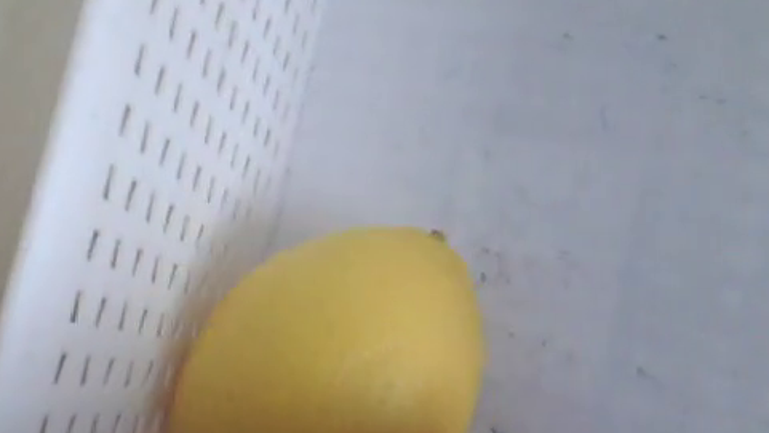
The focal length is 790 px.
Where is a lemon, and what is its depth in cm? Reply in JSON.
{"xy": [330, 387], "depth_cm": 13.2}
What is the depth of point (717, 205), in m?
0.173
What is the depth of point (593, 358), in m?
0.173
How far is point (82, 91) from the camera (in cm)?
11.2
